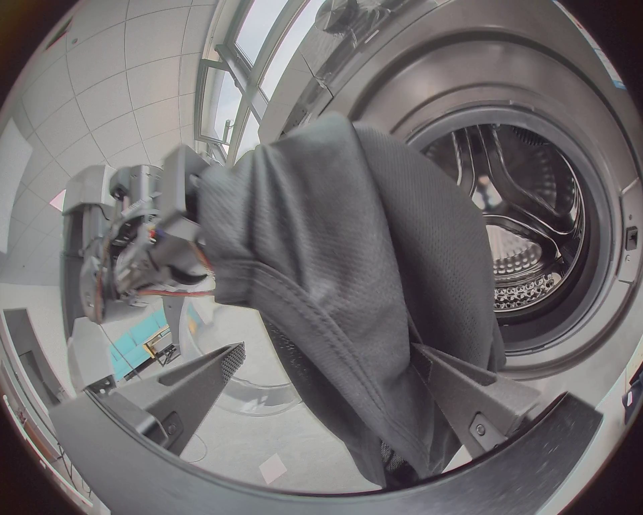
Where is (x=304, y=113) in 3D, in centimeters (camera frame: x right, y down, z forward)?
(-2.5, -20.9, 20.9)

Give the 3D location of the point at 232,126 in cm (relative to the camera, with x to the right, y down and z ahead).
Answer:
(-106.6, -154.8, 162.3)

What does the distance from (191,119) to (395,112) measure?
319.0 cm

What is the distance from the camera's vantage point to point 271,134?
27.6 centimetres

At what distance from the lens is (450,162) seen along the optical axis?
319 mm

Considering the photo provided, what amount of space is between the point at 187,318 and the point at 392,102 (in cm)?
45.6

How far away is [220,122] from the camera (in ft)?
6.001

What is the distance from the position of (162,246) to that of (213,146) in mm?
3241

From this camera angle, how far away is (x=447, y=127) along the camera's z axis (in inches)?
4.50

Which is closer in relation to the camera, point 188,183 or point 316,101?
point 188,183

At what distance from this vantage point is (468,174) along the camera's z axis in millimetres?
295

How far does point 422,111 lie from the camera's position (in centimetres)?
12.5

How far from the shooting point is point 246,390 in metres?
0.303

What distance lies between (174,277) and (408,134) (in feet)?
0.786

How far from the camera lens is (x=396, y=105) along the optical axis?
138mm

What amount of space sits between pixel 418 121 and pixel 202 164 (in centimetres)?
19.4

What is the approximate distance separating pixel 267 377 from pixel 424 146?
17.91 inches

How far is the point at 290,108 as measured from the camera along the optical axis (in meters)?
0.211

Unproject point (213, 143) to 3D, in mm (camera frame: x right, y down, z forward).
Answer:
(-1722, -1803, 2179)
